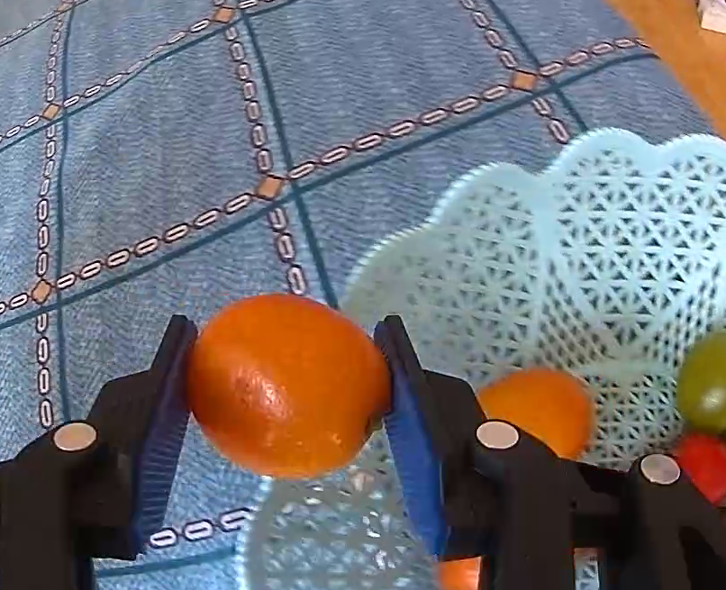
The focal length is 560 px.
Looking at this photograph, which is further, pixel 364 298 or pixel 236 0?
pixel 236 0

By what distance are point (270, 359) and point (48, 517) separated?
0.05 meters

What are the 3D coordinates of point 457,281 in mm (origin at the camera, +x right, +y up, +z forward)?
(28, 4, 164)

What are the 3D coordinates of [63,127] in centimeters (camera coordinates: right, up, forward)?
(-17.9, 9.6, 28.5)

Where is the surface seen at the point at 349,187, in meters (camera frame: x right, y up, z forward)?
(-0.005, 0.044, 0.228)

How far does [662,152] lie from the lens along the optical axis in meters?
0.15

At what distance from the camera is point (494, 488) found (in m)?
0.08

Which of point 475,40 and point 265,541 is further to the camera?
point 475,40

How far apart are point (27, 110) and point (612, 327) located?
0.35 metres

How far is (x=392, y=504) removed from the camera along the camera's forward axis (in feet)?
0.51

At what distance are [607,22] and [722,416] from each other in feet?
0.67

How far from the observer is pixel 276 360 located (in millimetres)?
102

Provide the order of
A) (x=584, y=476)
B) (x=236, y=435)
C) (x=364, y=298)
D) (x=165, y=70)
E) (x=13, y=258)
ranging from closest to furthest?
1. (x=584, y=476)
2. (x=236, y=435)
3. (x=364, y=298)
4. (x=13, y=258)
5. (x=165, y=70)

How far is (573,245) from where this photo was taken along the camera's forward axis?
0.565 feet

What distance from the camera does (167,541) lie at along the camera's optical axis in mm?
187

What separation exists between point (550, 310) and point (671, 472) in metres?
0.11

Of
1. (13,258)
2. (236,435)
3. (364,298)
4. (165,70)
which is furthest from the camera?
(165,70)

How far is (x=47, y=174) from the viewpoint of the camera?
0.889ft

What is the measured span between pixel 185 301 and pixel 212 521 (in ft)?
0.30

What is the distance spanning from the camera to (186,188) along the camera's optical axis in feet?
0.81

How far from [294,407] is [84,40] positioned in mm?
336

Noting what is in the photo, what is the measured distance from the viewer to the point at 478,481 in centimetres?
8.1

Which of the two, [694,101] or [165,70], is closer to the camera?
[694,101]
